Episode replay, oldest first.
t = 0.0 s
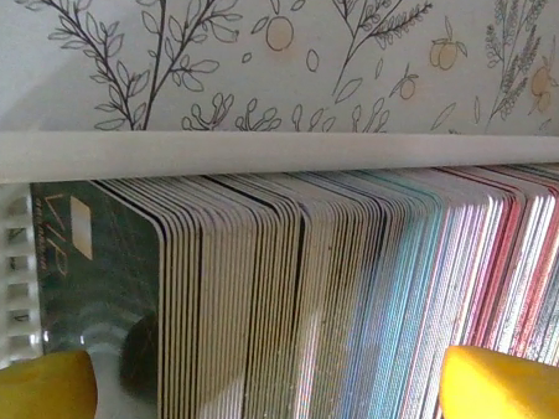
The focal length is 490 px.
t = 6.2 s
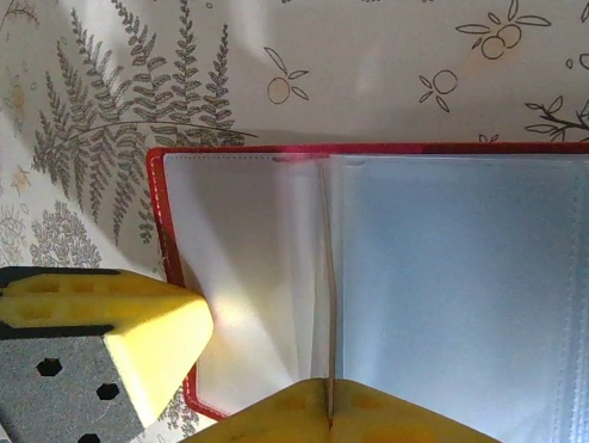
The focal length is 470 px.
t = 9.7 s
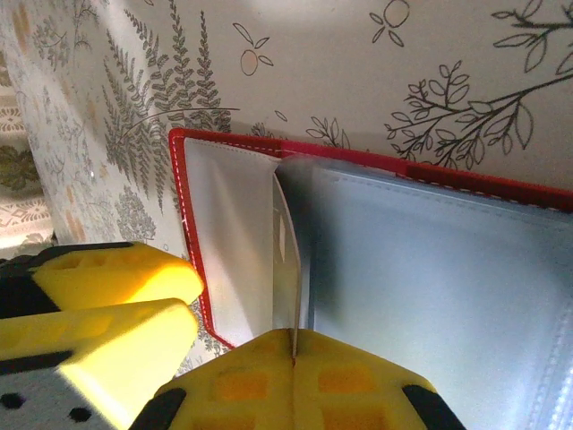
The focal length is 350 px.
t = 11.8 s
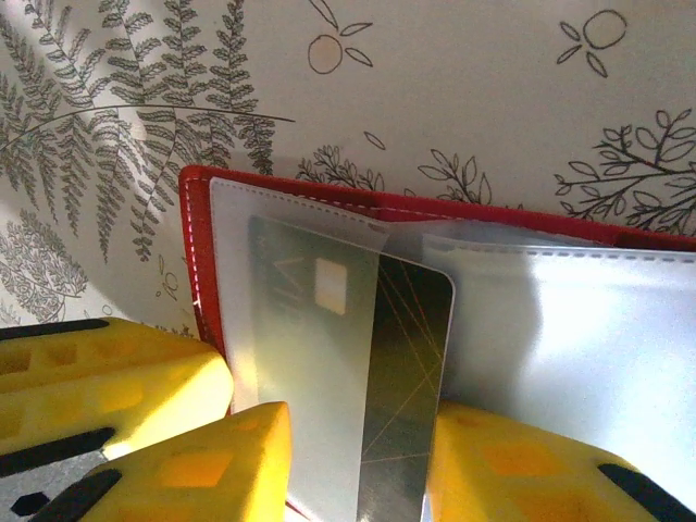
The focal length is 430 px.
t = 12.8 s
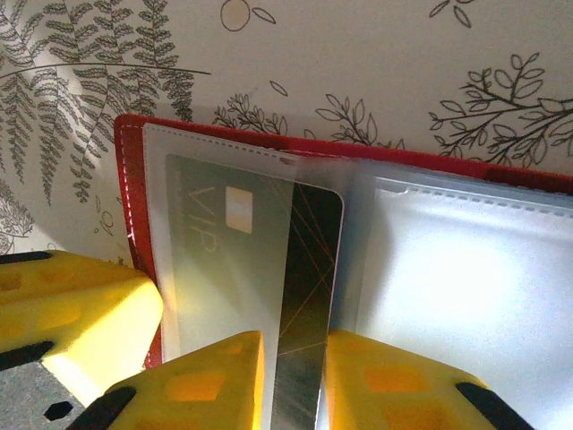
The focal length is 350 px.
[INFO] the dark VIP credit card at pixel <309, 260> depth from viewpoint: 8.0 centimeters
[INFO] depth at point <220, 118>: 9.7 centimeters
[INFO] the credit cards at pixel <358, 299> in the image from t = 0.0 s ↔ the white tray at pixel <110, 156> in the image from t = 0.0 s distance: 5.5 centimeters
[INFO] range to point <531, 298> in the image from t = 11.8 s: 7.4 centimeters
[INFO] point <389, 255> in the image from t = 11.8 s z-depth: 7.9 centimeters
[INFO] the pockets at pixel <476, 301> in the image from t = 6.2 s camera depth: 10.4 centimeters
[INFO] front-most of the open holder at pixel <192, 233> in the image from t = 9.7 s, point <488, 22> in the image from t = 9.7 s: point <488, 22> in the image from t = 9.7 s
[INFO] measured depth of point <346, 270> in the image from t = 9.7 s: 9.6 centimeters
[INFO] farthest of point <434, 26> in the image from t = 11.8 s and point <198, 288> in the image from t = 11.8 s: point <198, 288> in the image from t = 11.8 s
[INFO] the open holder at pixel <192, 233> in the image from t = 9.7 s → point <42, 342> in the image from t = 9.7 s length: 7.3 centimeters
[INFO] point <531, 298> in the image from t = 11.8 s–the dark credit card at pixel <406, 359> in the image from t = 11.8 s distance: 2.6 centimeters
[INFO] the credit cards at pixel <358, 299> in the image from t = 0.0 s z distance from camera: 9.9 centimeters
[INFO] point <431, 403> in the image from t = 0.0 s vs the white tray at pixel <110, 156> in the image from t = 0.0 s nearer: the white tray at pixel <110, 156> in the image from t = 0.0 s
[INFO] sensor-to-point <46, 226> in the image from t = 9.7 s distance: 57.5 centimeters
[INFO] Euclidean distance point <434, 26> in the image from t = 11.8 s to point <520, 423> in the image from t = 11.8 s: 7.5 centimeters
